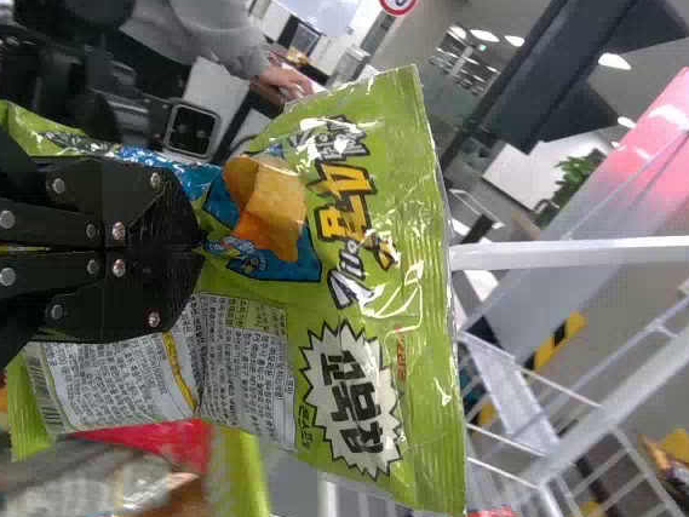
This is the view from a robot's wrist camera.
Query: how far is it the surface at (191, 467) to the surface at (535, 251)
A) 0.47 meters
B) 0.28 meters
Result: B) 0.28 meters
Query: how far is it the surface at (586, 59) to the surface at (627, 173)
A) 0.94 meters
B) 1.31 meters
C) 0.67 meters
Result: C) 0.67 meters
Query: how far is it the surface at (609, 213) to the surface at (616, 480)
A) 0.27 meters
B) 2.48 meters
C) 1.18 meters
D) 0.56 meters
Result: C) 1.18 meters
Query: What's nearer the camera in this picture, the surface at (586, 59) or the surface at (535, 251)?
A) the surface at (535, 251)
B) the surface at (586, 59)
Result: A) the surface at (535, 251)
Query: How far from the camera would you say the surface at (627, 173) is?
A) 2.93 meters
B) 1.29 meters
C) 4.43 meters
D) 1.94 meters
Result: D) 1.94 meters
Query: the surface at (191, 467) further from lens than the surface at (609, 213)
A) No
B) Yes
Result: A) No
